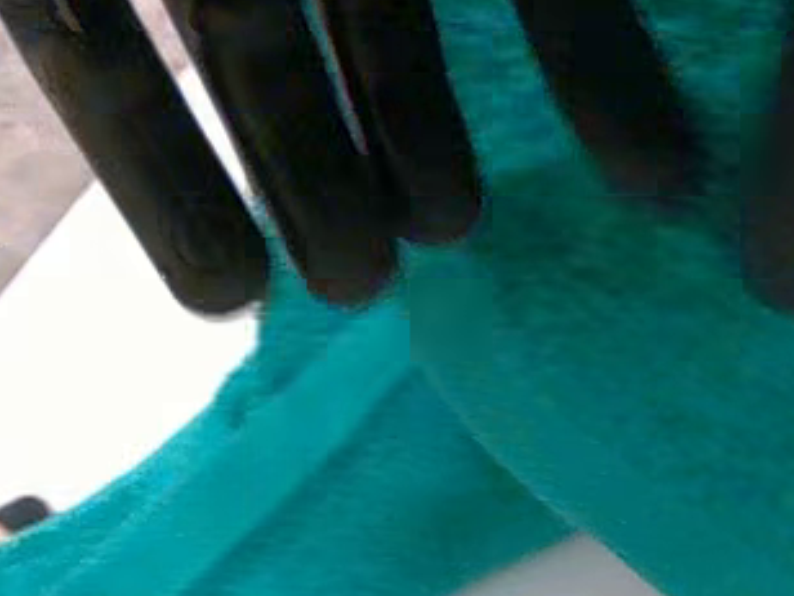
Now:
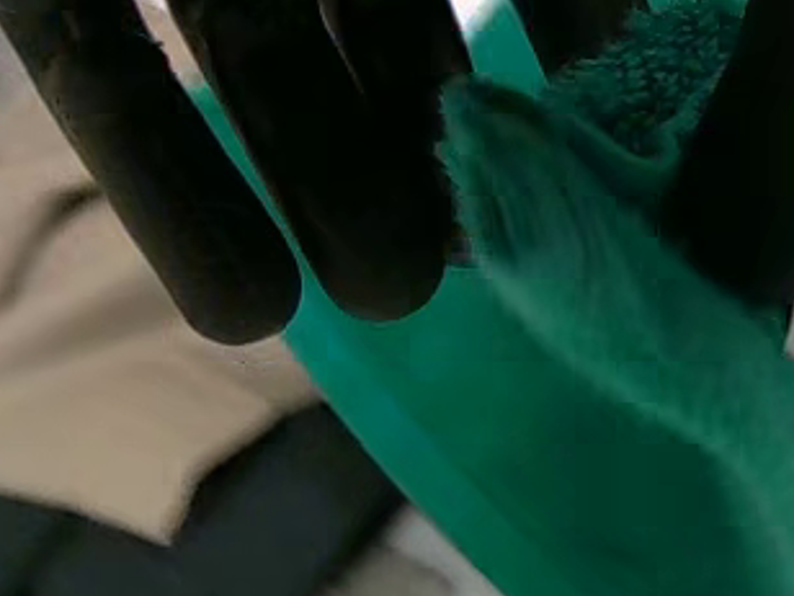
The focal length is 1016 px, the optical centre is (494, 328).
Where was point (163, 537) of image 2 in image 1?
out of view
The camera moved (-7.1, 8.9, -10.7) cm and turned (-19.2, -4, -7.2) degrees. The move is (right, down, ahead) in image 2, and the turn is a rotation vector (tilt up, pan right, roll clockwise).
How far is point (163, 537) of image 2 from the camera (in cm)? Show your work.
Same point in image 1: out of view, so can't triangulate
Depth ≈ 27.0 cm
